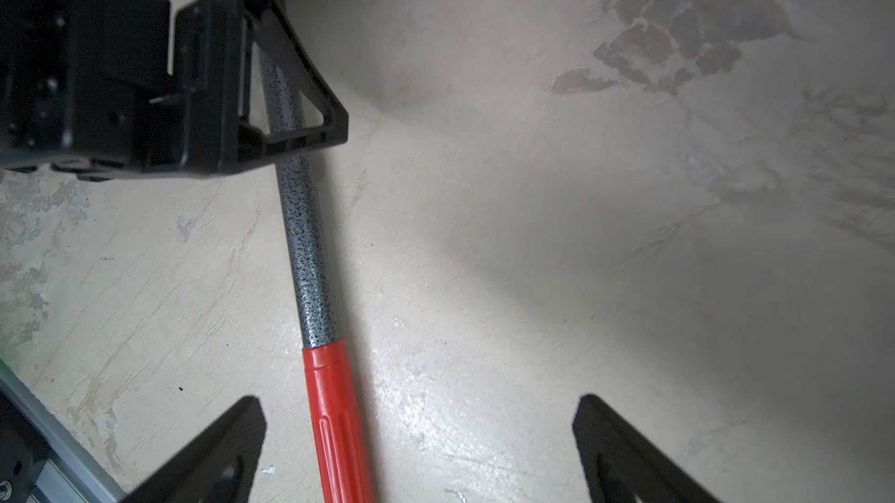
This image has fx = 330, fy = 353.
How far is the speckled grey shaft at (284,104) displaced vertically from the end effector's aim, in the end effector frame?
Up by 6.1 cm
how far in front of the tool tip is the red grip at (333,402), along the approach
Approximately 6.6 cm
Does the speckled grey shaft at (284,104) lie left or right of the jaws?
Left
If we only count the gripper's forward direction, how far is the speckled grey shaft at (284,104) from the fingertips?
Approximately 15.6 cm
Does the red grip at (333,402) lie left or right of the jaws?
Left
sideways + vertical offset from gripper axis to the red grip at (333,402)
Left by 5.0 cm; down by 7.9 cm
